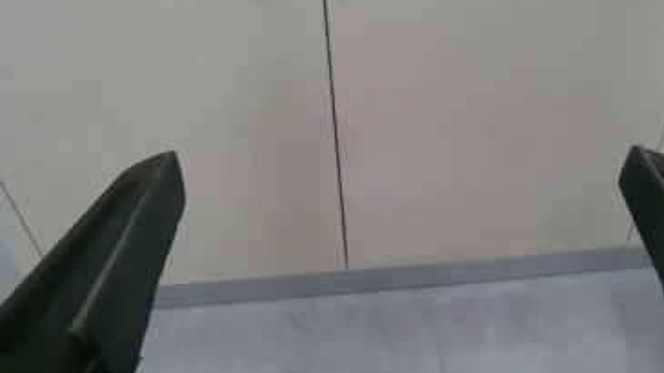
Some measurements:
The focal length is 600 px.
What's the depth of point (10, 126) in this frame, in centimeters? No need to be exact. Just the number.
67
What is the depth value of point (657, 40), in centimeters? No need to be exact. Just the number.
66
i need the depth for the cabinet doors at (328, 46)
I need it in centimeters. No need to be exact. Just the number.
64
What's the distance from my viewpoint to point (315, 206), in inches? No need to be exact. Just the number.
31
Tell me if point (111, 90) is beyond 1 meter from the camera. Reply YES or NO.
NO
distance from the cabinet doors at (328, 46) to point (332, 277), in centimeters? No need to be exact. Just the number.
45
